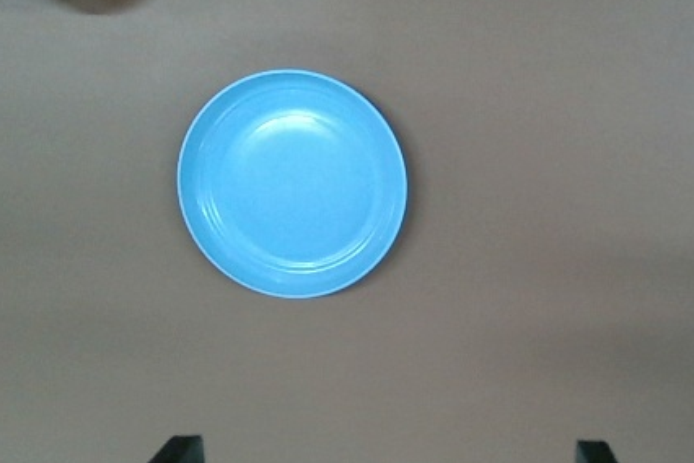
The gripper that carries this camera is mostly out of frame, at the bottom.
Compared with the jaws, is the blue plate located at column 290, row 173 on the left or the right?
left

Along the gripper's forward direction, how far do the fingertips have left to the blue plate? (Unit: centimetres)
40.5

